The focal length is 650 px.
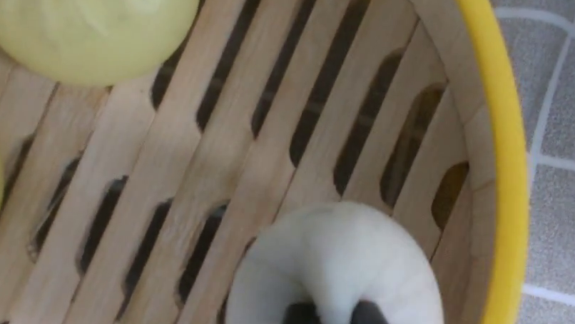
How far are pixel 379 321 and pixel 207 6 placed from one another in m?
0.116

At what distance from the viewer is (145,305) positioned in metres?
0.184

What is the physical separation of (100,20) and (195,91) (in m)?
0.040

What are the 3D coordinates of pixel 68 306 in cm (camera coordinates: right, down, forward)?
(-6.2, 4.1, 18.5)

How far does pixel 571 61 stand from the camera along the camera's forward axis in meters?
0.210

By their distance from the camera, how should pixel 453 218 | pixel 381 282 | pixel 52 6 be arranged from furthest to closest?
1. pixel 453 218
2. pixel 52 6
3. pixel 381 282

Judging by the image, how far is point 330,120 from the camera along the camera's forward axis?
18.1 centimetres

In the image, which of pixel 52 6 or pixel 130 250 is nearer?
pixel 52 6

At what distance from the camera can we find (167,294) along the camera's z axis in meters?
0.184

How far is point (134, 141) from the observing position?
0.188 meters

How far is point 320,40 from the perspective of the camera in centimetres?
18.3

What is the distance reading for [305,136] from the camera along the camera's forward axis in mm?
183

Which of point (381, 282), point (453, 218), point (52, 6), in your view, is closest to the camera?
point (381, 282)

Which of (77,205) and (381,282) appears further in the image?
(77,205)

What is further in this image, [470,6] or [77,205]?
[77,205]

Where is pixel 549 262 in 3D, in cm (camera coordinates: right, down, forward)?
(8.3, 3.2, 20.4)

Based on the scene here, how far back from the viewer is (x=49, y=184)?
190 millimetres

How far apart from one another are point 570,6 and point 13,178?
182 mm

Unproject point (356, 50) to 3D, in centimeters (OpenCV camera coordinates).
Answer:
(1.9, -3.1, 18.2)

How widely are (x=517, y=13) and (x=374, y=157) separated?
7.8 centimetres

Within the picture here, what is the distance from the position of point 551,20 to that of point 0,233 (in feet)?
0.602

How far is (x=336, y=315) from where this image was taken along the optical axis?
10.4 cm

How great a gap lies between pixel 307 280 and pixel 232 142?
0.261 feet
